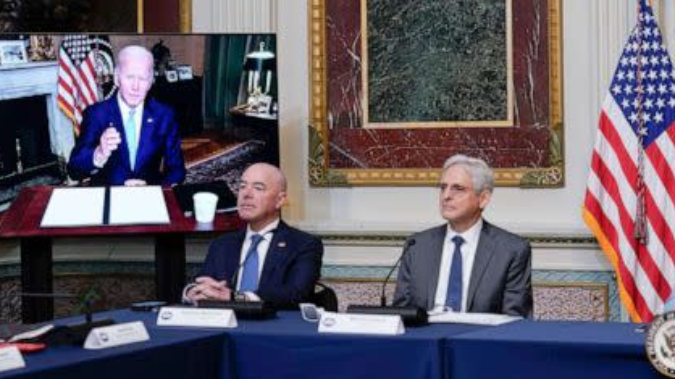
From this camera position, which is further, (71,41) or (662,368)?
(71,41)

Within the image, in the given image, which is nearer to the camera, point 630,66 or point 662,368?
point 662,368

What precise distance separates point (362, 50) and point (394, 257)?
3.51 ft

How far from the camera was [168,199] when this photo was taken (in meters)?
6.32

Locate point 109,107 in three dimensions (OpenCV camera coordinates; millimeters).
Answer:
(-1068, -385, 6340)

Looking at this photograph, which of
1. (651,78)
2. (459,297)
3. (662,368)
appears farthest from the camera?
(651,78)

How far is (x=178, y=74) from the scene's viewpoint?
6386mm

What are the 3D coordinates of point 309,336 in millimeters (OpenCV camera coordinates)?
(-79, 409, 3773)

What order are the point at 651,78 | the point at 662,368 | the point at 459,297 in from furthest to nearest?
the point at 651,78, the point at 459,297, the point at 662,368

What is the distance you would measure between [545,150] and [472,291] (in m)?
2.16

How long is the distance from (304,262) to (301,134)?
2.05 metres

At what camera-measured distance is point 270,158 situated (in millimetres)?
6430

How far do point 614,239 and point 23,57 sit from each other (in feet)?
9.41

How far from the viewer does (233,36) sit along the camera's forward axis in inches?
253

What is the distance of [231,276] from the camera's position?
16.8 feet

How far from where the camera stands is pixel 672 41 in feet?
21.3

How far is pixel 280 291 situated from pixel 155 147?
163cm

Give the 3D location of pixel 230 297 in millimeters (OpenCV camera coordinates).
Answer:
(-366, 369, 4623)

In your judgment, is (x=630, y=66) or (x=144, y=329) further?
(x=630, y=66)

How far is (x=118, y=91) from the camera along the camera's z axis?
6332 millimetres

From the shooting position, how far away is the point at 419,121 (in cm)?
684

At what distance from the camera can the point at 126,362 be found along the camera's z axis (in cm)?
347

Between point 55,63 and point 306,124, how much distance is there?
138 centimetres
